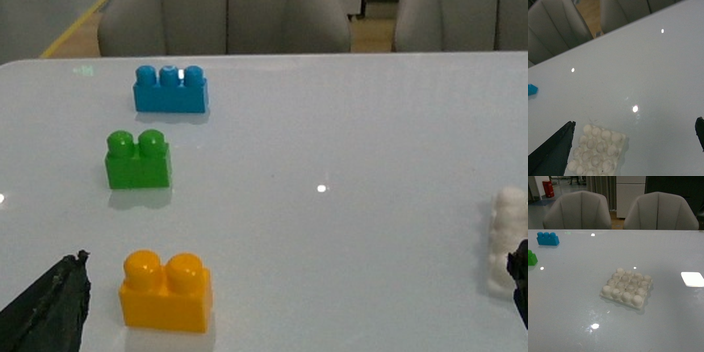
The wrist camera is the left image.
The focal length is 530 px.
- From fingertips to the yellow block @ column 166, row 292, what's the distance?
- Approx. 296 millimeters
